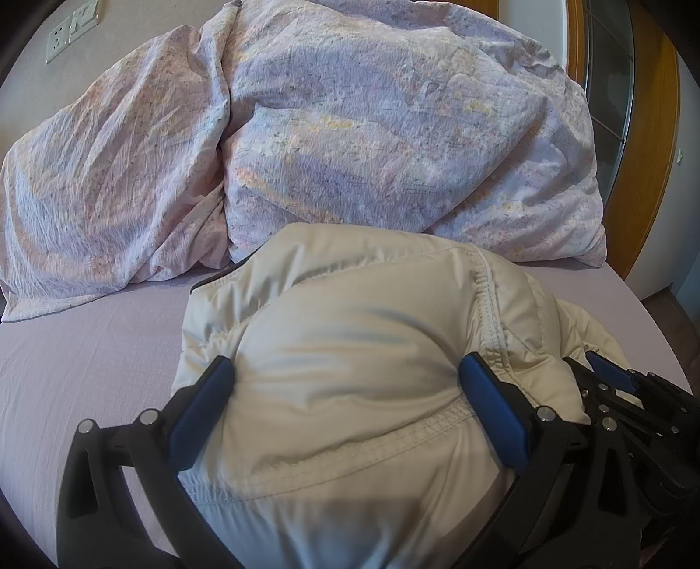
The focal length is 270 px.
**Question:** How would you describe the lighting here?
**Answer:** Soft, fairly dim indoor light

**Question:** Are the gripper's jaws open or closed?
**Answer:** The gripper's jaws are open, with a wide gap between them.

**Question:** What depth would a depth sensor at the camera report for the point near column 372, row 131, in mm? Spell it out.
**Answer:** Two hundred twenty-one millimetres

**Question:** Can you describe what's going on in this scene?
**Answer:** A puffy, cream-coloured padded item lies on a bed with a plain pale mauve sheet, with gripper fingers in front of it. Behind it is a pile of pastel patterned bedding. A wall with electrical fittings and a wood-framed door or panel with dark glass are in the background.

